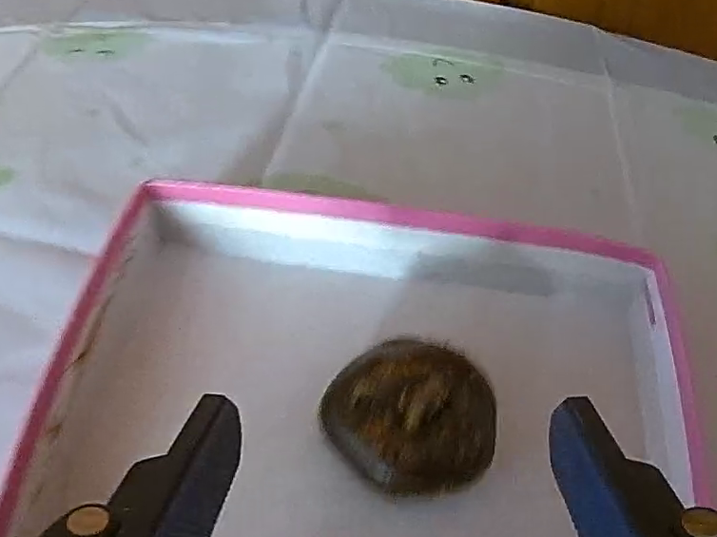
The dark wrinkled fruit located at (410, 412) is at a depth of 15.0cm.
The physical width of the dark wrinkled fruit located at (410, 412) comes out to 4.8cm.
